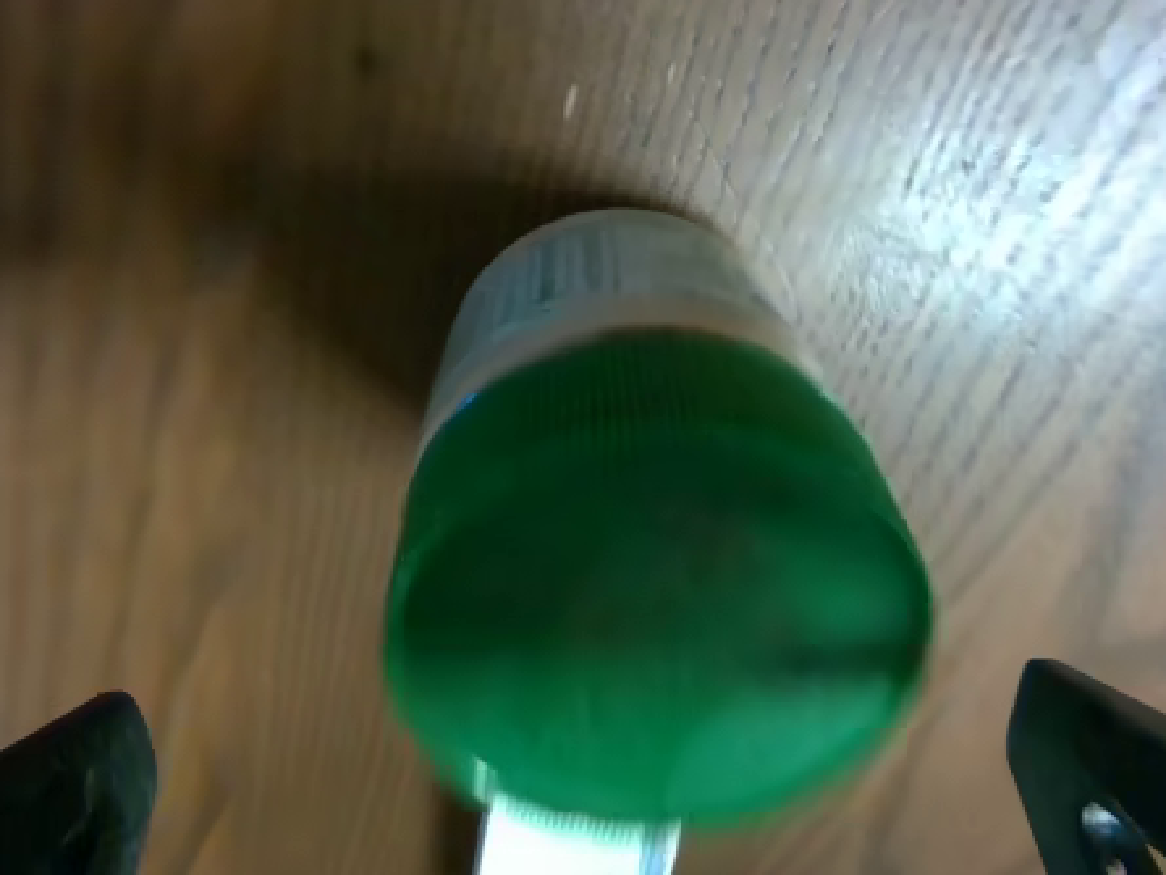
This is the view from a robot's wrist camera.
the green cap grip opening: 5.7cm
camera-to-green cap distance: 9.0cm
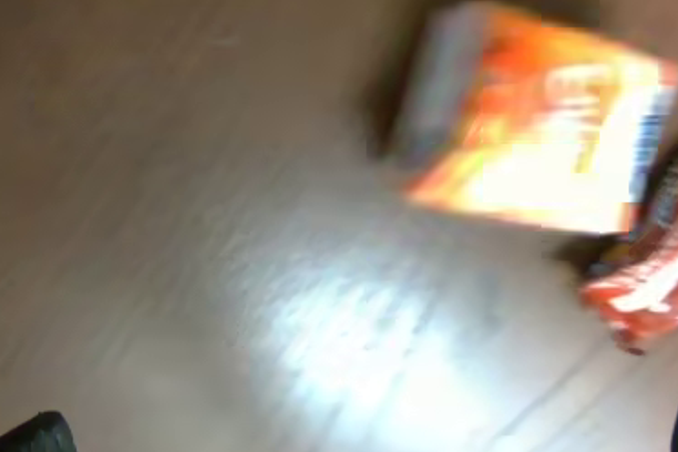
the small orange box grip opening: 7.3cm
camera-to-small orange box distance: 15.5cm
